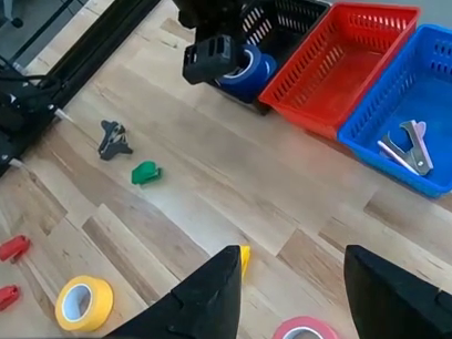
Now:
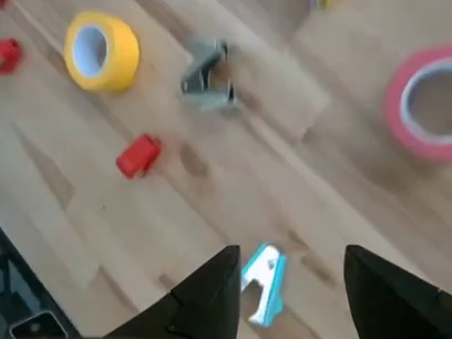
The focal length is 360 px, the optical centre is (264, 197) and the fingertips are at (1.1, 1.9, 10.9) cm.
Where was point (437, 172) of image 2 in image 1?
out of view
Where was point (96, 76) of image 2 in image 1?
[77, 321]
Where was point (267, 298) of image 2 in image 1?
out of view
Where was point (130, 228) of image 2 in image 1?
out of view
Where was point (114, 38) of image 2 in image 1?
[97, 294]
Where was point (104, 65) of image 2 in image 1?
[85, 314]
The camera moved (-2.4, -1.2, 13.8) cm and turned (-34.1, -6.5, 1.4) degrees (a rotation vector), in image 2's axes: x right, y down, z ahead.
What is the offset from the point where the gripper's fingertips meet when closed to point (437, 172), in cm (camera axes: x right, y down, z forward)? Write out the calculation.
Same point in image 1: out of view, so can't triangulate
Depth ≈ 22.1 cm
Right of the camera = (x - centre x) · depth / focal length = (437 - 264) · 22.1 / 360 = 10.6 cm
Down from the camera = (y - centre y) · depth / focal length = (172 - 197) · 22.1 / 360 = -1.5 cm
From the fingertips = (right, down, depth) - fingertips = (10.6, -1.5, 22.1) - (1.1, 1.9, 10.9) = (9.5, -3.4, 11.2) cm
Would the fingertips close on that exact spot? no
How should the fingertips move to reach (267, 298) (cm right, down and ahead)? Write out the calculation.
Same point in image 1: out of view, so can't triangulate
Depth ≈ 27.9 cm
Right of the camera = (x - centre x) · depth / focal length = (267 - 264) · 27.9 / 360 = 0.2 cm
Down from the camera = (y - centre y) · depth / focal length = (298 - 197) · 27.9 / 360 = 7.8 cm
From the fingertips = (right, down, depth) - fingertips = (0.2, 7.8, 27.9) - (1.1, 1.9, 10.9) = (-0.9, 5.9, 17.0) cm
Would the fingertips close on that exact spot? no
